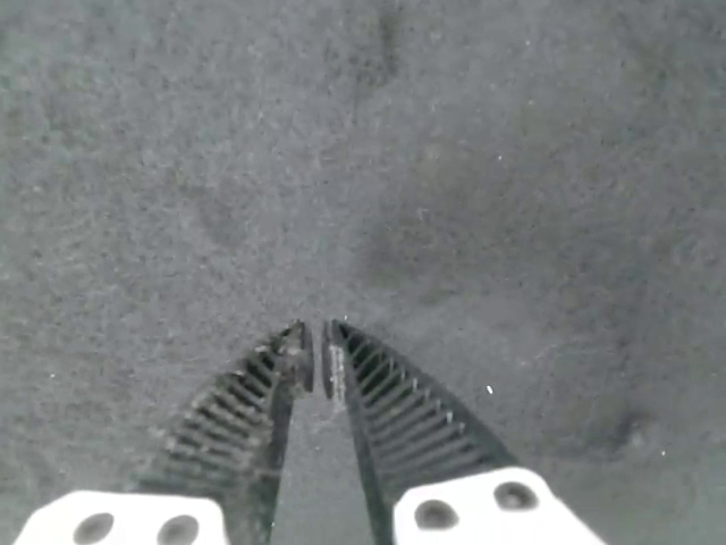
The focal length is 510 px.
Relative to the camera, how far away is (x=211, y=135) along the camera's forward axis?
0.413 ft

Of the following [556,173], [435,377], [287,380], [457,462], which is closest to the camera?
[457,462]

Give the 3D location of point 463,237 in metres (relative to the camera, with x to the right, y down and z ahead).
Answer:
(0.029, -0.007, 0.137)

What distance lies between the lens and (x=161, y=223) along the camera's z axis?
0.134 meters

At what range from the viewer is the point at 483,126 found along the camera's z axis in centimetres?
12.6

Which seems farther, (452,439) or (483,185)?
(483,185)

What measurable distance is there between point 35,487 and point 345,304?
120 mm

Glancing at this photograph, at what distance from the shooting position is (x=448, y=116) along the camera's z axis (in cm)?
12.5

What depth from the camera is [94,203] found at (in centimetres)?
13.2

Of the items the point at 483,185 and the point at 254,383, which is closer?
the point at 254,383

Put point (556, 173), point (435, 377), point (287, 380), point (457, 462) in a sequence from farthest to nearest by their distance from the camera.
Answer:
point (435, 377), point (556, 173), point (287, 380), point (457, 462)

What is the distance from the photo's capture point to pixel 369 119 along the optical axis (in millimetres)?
125

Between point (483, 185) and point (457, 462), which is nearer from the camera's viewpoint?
point (457, 462)

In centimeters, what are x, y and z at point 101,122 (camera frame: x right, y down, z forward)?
(-6.1, -3.4, 12.4)

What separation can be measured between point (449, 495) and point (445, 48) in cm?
9.5

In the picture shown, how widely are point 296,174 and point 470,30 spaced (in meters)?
0.053

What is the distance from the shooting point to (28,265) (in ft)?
0.451

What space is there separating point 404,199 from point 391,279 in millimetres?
23

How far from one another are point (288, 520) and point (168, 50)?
0.148m

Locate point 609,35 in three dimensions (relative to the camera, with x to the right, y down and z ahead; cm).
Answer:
(5.8, -5.3, 11.9)

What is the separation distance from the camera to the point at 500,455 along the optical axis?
86 millimetres

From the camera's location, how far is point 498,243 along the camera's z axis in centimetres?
13.8

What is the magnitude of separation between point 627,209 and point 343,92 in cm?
8.0
